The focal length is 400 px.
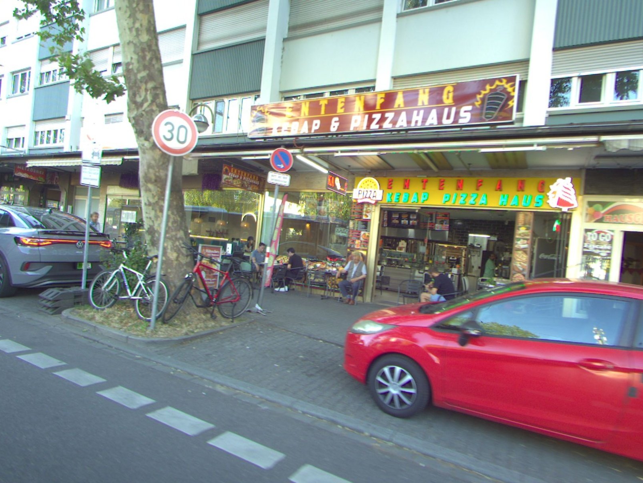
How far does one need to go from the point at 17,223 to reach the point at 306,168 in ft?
21.9

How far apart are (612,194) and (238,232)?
53.9 feet

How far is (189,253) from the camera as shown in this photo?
628 centimetres

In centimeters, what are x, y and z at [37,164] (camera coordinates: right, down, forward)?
(-1050, -275, 1460)

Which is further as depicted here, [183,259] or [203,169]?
[203,169]

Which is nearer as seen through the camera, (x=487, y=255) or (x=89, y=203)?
(x=487, y=255)

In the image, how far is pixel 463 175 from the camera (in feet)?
30.5

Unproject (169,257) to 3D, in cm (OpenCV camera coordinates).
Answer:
(-236, 24, 611)

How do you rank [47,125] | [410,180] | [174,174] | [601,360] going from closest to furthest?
[601,360] → [174,174] → [410,180] → [47,125]

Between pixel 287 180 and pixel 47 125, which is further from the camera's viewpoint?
pixel 47 125

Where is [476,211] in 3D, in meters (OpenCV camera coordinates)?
(3.57, -0.66, 9.23)

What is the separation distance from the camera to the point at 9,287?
22.2 ft

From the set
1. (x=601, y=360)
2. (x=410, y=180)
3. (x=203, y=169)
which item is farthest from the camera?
(x=203, y=169)

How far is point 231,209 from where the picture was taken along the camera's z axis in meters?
20.2

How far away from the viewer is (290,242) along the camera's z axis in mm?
12707

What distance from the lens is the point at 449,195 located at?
9.27 meters

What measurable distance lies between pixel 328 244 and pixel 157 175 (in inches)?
388

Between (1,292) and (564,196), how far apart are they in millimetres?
10696

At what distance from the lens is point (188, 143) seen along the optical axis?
5.51m

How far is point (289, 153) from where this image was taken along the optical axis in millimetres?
7291

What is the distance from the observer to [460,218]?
14.8 meters

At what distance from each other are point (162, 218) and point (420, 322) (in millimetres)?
4011

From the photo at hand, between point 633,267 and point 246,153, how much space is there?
12.1m
